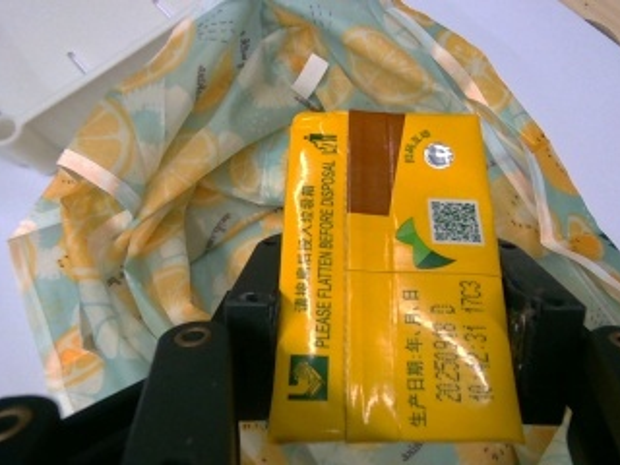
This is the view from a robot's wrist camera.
Operator: Can you tell me which is farther away, the yellow drink carton at (396, 372) or the cloth at (155, 210)?
Robot: It would be the cloth.
Operator: Estimate how far the cloth at (155, 210) lies from the yellow drink carton at (396, 372) in the physical scene. I need it in mm.
Robot: ~149 millimetres
Operator: The yellow drink carton at (396, 372) — how wide is it in reality? I need it in mm.
Robot: Somewhere near 41 millimetres.
Operator: What is the longest measurement of the yellow drink carton at (396, 372)? I need it in mm.
Robot: 65 millimetres or so.
